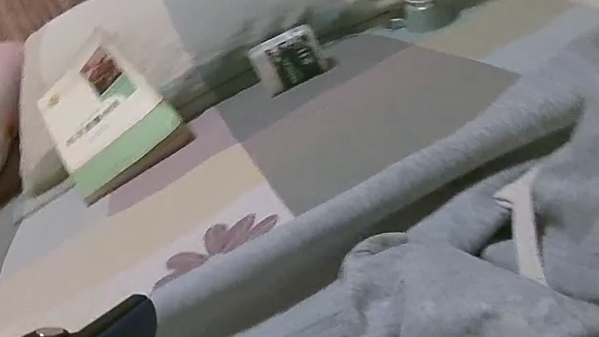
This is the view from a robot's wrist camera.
Moving the green-and-white book toward the small box near x=294, y=59: is that a move to the left or to the right in this view?
Answer: right
Do you think the small box near x=294, y=59 is too wide for the gripper fingers if they open to 2in?
Answer: yes
To get to the small box near x=294, y=59, what vertical direction in the photo does the green-and-white book need to move in?
Answer: up
